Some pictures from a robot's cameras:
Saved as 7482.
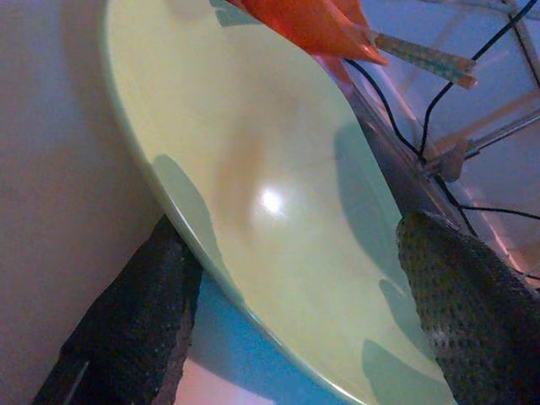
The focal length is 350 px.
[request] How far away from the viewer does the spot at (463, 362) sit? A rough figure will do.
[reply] Roughly 7 cm
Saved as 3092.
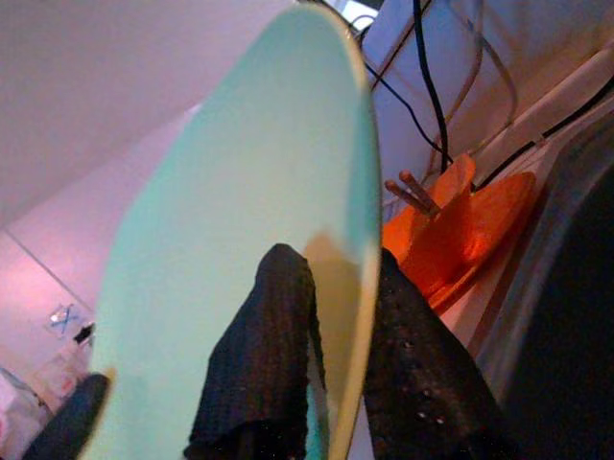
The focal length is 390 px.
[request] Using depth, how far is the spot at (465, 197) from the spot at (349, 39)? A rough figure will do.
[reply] Roughly 27 cm
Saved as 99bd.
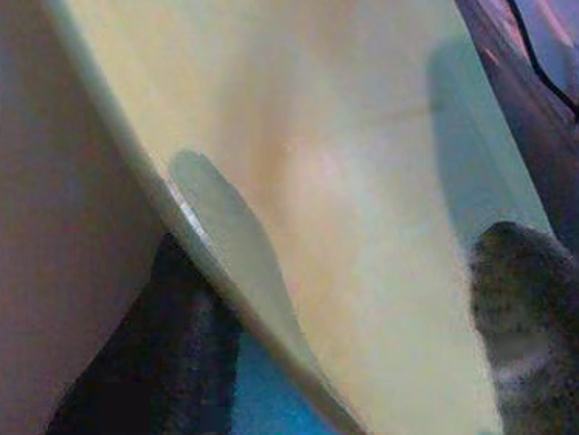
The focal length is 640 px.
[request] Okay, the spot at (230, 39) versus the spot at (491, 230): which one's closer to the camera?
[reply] The spot at (491, 230)
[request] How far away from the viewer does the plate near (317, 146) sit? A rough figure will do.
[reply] Roughly 15 cm
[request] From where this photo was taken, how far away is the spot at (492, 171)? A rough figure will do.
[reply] Roughly 25 cm
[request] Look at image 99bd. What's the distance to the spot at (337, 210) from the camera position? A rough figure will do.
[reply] Roughly 14 cm
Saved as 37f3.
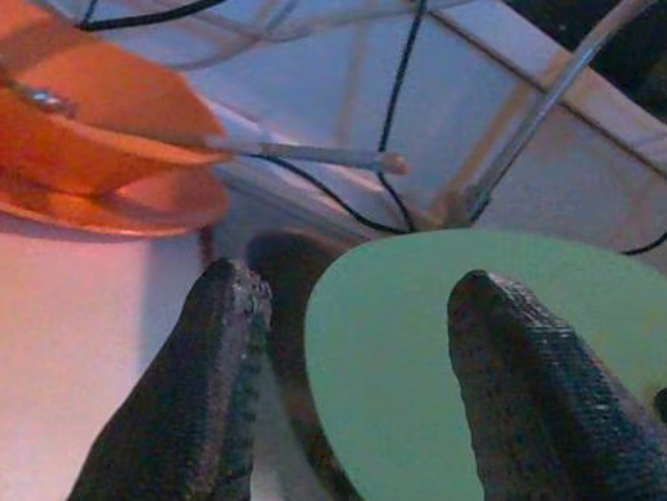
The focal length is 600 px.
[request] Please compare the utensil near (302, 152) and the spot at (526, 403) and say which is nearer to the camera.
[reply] The spot at (526, 403)
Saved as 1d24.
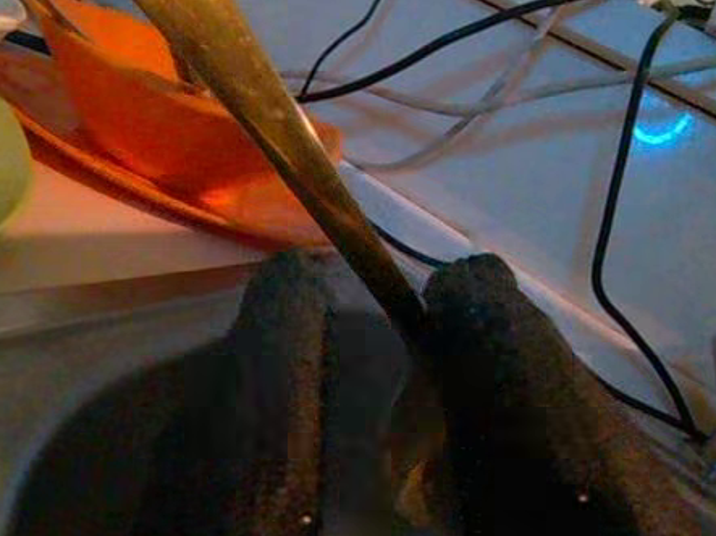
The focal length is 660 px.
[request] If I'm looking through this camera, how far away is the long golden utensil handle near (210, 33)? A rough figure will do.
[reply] Roughly 7 cm
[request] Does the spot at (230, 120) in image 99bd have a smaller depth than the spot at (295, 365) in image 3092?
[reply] No
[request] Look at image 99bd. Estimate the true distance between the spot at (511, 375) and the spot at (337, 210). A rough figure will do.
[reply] Roughly 7 cm
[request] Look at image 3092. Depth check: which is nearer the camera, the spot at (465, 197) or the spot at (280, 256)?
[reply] The spot at (280, 256)
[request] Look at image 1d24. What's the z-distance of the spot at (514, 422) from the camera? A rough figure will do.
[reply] Roughly 7 cm
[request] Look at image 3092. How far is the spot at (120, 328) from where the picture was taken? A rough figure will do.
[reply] Roughly 23 cm
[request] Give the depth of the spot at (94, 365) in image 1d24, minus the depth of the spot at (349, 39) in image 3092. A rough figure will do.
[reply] 10 cm
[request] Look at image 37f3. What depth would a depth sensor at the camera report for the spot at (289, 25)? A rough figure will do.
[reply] Roughly 50 cm
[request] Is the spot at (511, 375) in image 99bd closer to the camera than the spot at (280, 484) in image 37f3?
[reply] Yes
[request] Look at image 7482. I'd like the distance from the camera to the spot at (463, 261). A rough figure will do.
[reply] Roughly 7 cm
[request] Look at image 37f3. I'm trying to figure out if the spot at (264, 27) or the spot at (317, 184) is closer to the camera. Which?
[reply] The spot at (264, 27)
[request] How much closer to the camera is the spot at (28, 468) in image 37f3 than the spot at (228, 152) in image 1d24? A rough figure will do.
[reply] 14 cm
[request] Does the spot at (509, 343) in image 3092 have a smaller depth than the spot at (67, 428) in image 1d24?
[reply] No
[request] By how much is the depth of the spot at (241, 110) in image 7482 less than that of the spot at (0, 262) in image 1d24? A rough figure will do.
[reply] 5 cm
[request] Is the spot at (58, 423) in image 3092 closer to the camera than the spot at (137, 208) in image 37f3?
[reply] Yes
